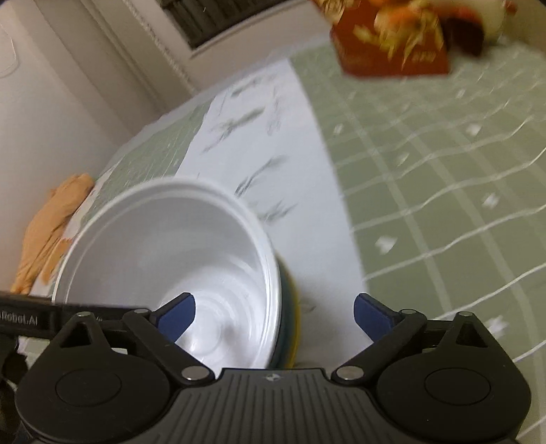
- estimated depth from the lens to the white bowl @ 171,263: 15.9 centimetres.
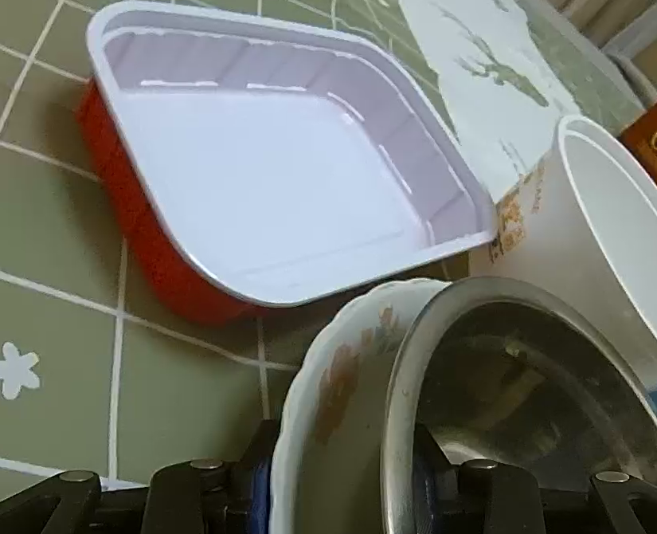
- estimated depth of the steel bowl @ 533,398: 19.2 centimetres.
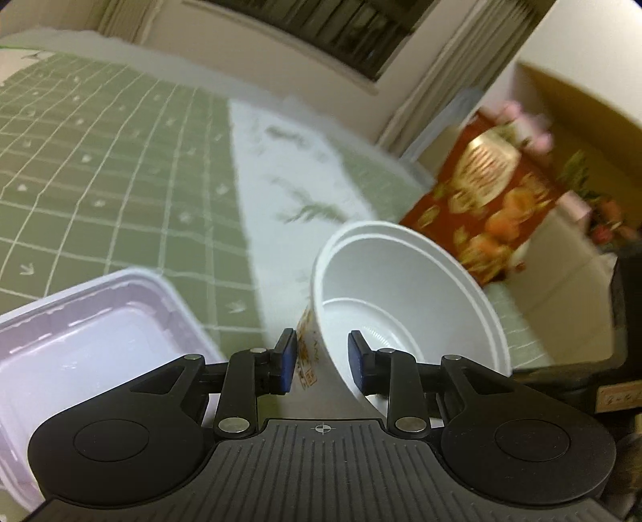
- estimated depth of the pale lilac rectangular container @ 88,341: 15.7 centimetres.
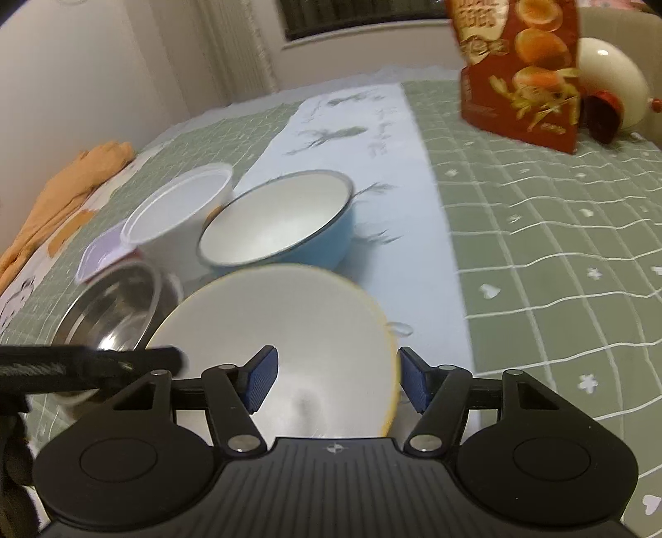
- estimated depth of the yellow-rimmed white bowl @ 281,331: 16.7 centimetres.
